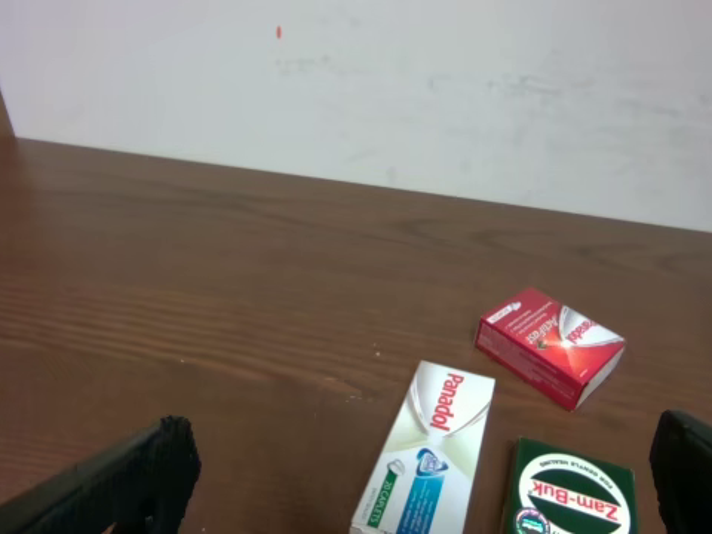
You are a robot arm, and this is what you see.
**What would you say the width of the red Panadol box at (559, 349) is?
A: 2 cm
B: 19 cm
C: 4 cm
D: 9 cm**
D

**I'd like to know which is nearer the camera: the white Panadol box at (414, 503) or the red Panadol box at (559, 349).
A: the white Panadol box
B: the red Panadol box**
A

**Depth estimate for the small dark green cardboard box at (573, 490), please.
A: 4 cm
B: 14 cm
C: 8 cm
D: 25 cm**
D

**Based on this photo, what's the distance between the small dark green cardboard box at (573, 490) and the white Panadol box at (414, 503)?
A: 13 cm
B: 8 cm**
B

